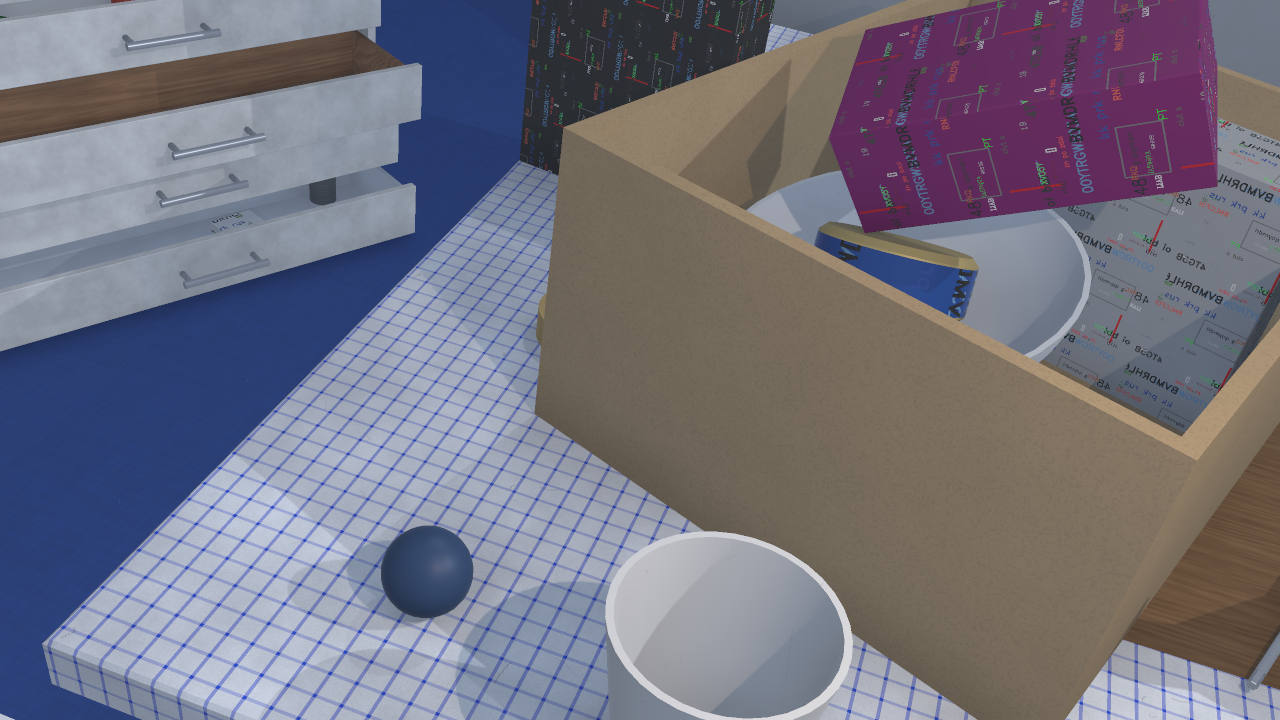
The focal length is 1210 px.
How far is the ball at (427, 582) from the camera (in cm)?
51.3
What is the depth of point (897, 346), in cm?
47.6
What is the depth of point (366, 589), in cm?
53.9
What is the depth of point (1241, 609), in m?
0.602
